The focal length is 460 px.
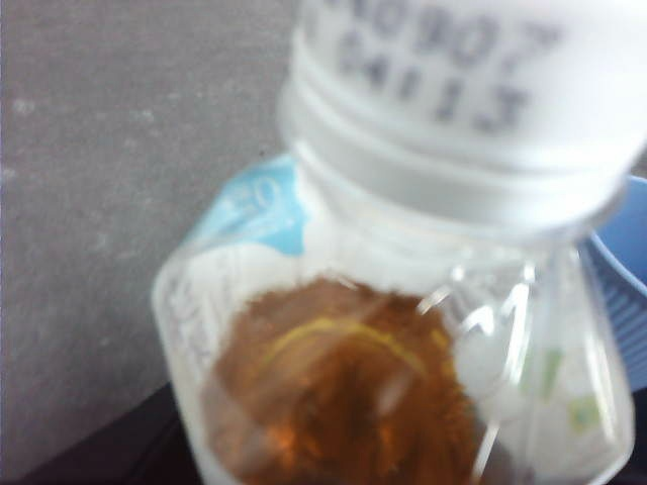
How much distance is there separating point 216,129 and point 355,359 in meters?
0.255

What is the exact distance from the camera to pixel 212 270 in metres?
0.261

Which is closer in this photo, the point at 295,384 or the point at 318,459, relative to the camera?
the point at 318,459

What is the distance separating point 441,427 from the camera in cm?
10.2

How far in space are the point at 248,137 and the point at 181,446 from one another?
0.292 m

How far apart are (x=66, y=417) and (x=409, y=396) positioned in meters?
0.160

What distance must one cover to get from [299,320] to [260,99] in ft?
0.788

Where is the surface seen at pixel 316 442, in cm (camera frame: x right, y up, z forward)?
(-0.3, -4.5, 10.5)

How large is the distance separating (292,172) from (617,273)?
0.242m

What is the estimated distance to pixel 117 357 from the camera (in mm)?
223

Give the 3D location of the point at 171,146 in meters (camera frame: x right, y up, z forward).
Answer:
(-0.114, 0.069, 0.328)

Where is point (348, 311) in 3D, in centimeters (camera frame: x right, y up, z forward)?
(0.9, -3.6, 24.1)

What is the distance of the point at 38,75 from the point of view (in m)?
0.350

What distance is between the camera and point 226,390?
0.352 ft

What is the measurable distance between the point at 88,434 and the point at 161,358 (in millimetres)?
44

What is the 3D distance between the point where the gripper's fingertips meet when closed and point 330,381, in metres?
0.013

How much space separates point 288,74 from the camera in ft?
1.397

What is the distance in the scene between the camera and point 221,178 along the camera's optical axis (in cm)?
31.7

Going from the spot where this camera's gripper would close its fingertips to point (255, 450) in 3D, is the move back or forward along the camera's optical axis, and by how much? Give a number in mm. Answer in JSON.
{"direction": "back", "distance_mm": 26}

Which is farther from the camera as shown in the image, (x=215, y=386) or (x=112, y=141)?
(x=112, y=141)

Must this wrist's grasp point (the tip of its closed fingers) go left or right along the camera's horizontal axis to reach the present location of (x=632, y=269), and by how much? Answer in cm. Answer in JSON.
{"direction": "right", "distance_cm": 14.8}

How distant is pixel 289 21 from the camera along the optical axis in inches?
19.35

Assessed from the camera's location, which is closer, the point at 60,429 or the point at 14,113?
the point at 60,429

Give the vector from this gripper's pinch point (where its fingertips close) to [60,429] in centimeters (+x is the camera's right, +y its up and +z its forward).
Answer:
(-11.7, -5.0, 7.4)

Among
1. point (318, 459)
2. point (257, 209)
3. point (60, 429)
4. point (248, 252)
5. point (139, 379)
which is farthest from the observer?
point (257, 209)

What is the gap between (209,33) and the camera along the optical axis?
0.441m

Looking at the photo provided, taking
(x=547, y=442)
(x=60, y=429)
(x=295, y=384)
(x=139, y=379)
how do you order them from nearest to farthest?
(x=547, y=442) < (x=295, y=384) < (x=60, y=429) < (x=139, y=379)
